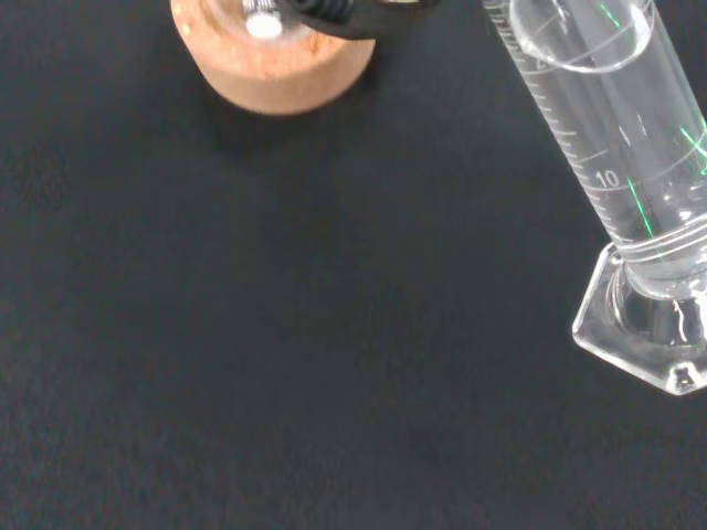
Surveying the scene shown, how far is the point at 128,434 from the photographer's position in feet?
0.84

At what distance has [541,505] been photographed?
9.48 inches

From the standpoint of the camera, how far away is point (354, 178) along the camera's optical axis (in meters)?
0.27

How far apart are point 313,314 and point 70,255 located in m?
0.10

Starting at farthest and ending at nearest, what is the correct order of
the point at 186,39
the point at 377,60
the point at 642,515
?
the point at 377,60, the point at 186,39, the point at 642,515

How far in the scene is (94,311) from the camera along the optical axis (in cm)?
26.7

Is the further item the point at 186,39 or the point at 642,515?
the point at 186,39

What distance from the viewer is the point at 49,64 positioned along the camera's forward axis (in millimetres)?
294

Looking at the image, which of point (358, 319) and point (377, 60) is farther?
point (377, 60)

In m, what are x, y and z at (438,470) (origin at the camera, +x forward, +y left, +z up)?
(0.246, -0.029, -0.074)

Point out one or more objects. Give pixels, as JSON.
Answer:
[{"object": "cork ring", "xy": [275, 61]}, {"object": "cylinder", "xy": [619, 145]}]

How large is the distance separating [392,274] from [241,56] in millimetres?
101

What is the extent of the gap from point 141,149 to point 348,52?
9.5 centimetres

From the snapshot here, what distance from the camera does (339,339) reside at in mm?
258

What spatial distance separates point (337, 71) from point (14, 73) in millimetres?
143

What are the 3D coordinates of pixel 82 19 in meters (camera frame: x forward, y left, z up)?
(0.298, 0.120, 0.108)

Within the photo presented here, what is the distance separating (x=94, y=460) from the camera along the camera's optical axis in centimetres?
25.4

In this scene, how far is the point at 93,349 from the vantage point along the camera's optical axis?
264 millimetres
